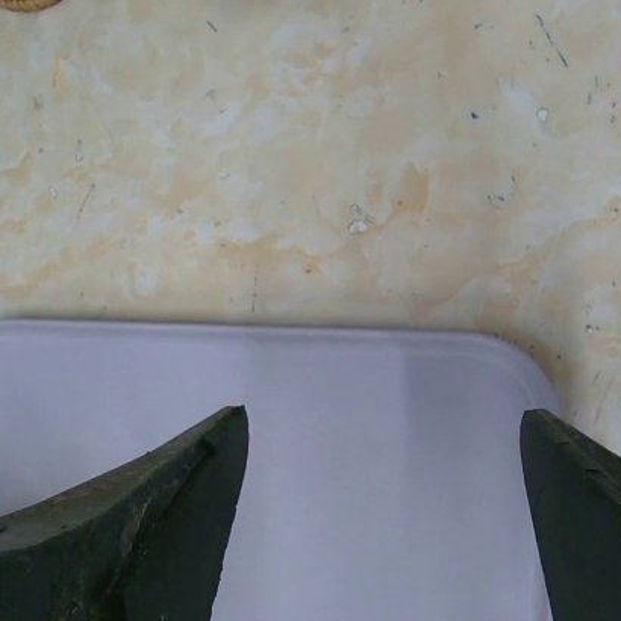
Q: How far off are the gripper fingertips from the tray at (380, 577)? Round it.
A: Approx. 0.12 m.
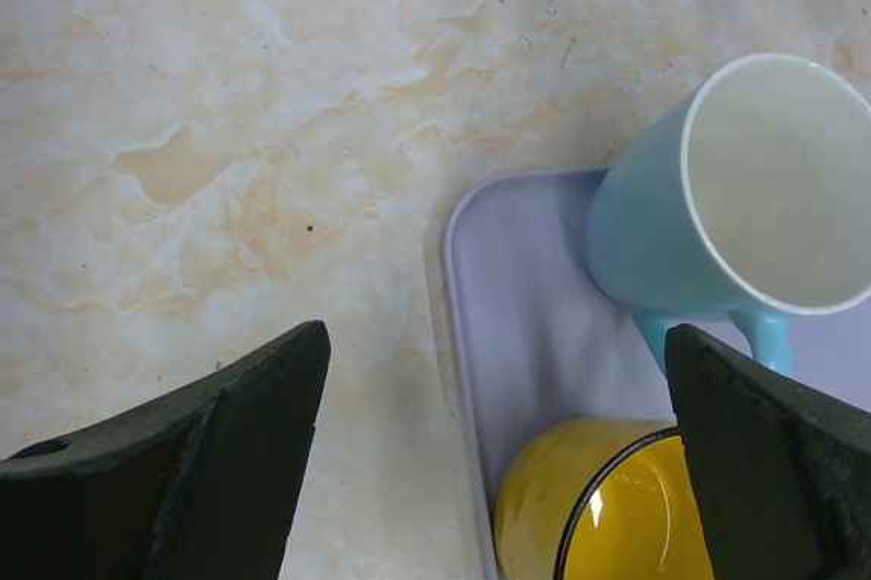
Q: How far off are the gripper fingertips from the cream-yellow cup? Round it.
A: Approx. 0.13 m.
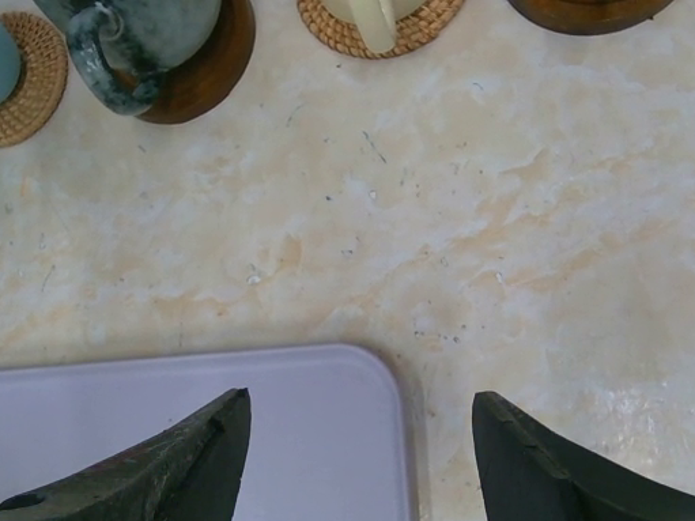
Q: How far off are the gripper fingertips from the light tan coaster at (11, 123)? Round it.
A: Approx. 0.36 m.
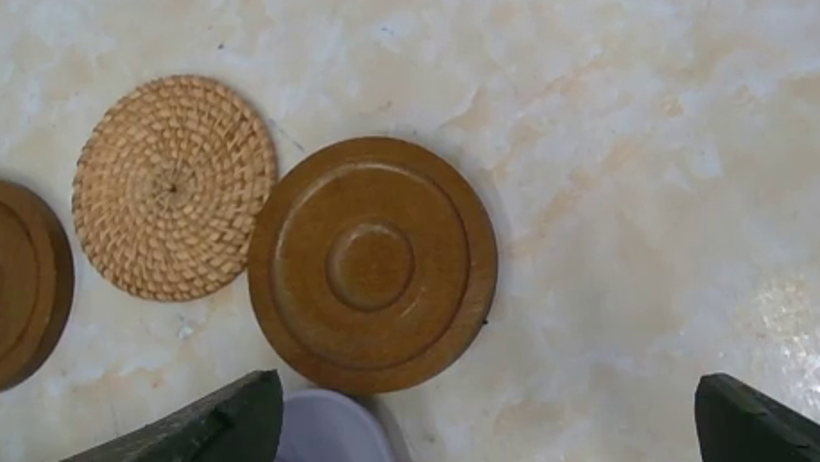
Q: How far off are the gripper fingertips from the woven coaster at (174, 181)? Round it.
A: Approx. 0.24 m.
